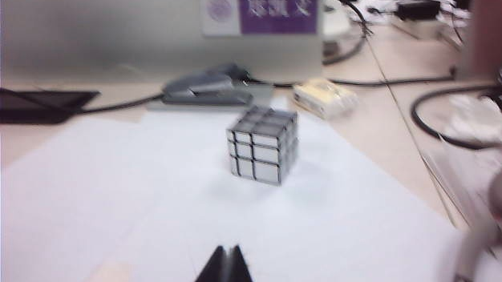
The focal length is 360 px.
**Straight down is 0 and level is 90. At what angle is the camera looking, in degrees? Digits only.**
57

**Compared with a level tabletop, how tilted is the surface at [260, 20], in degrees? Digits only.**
87

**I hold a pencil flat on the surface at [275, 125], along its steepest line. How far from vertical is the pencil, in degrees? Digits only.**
88

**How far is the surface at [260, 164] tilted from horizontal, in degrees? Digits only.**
89

